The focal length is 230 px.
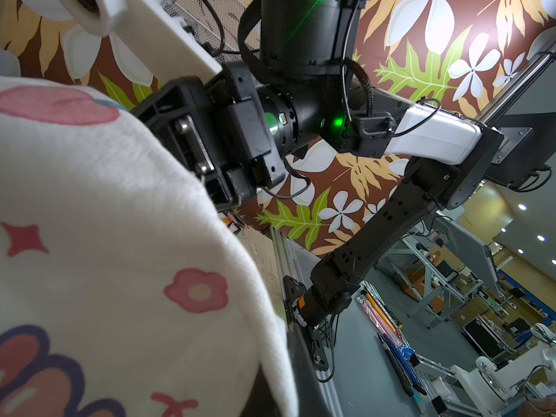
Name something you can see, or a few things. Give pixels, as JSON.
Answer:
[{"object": "pouch", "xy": [100, 217]}]

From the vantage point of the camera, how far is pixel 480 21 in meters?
0.542

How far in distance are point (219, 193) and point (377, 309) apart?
32.82 inches

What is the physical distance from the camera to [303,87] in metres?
0.184

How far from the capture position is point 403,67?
574 millimetres

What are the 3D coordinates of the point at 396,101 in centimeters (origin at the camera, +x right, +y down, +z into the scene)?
(11.7, -9.8, 22.4)

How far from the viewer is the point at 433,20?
0.532 m

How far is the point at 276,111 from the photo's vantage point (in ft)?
0.547

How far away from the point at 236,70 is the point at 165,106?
3.8cm

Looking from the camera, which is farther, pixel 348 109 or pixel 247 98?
pixel 348 109

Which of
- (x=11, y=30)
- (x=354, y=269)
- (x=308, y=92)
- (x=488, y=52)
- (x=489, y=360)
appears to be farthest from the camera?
(x=489, y=360)

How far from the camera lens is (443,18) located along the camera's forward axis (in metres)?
0.532

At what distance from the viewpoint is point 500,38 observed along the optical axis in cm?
56.5

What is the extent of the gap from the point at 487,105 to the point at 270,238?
72.8cm

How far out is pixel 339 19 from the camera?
0.510ft

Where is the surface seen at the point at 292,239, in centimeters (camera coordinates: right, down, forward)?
(5.2, 10.0, 79.8)

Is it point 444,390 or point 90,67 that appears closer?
point 90,67

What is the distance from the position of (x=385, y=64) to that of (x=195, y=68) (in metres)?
0.595
